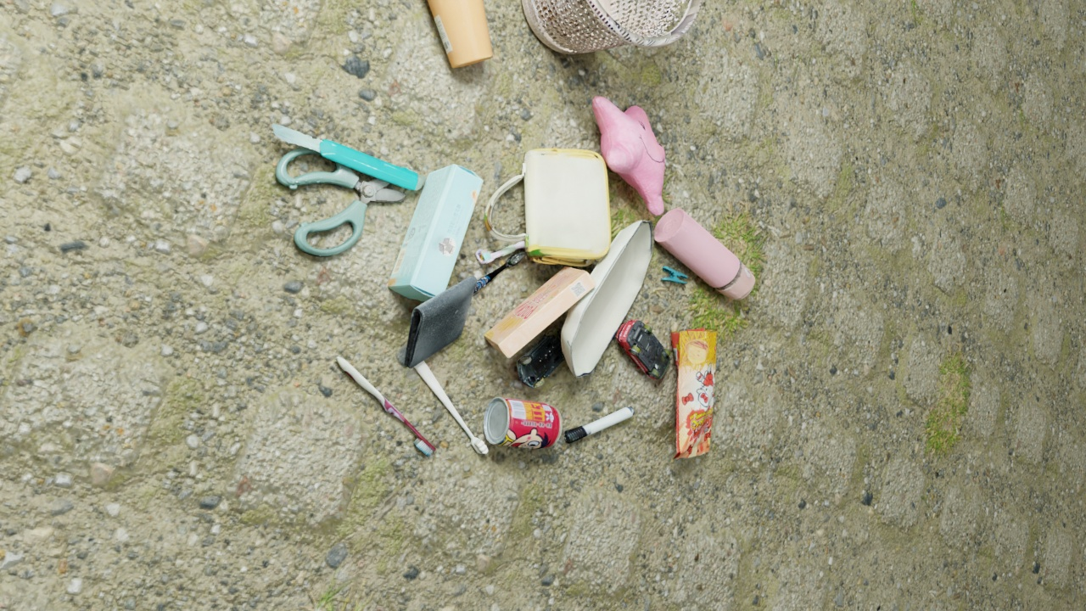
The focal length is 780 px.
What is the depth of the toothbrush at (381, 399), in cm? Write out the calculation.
Opposite edges: (336, 357), (431, 454)
Real span across the view ≈ 17.6 cm
Span in pixels = √((431 - 336)² + (454 - 357)²) = 136 px
Distance from the camera = focal length × real span / span in pixels = 780 × 17.6 / 136 = 100.9 cm
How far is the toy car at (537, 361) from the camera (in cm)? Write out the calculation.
Opposite edges: (519, 379), (560, 339)
Real span across the view ≈ 8.3 cm
Span in pixels = √((560 - 519)² + (379 - 339)²) = 57 px
Distance from the camera = focal length × real span / span in pixels = 780 × 8.3 / 57 = 113.6 cm
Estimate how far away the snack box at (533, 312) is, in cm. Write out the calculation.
Opposite edges: (495, 348), (586, 271)
Real span across the view ≈ 16.5 cm
Span in pixels = √((586 - 495)² + (348 - 271)²) = 119 px
Distance from the camera = focal length × real span / span in pixels = 780 × 16.5 / 119 = 108.2 cm
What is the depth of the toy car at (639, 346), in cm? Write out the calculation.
Opposite edges: (623, 323), (665, 373)
Real span across the view ≈ 10.3 cm
Span in pixels = √((665 - 623)² + (373 - 323)²) = 65 px
Distance from the camera = focal length × real span / span in pixels = 780 × 10.3 / 65 = 123.6 cm
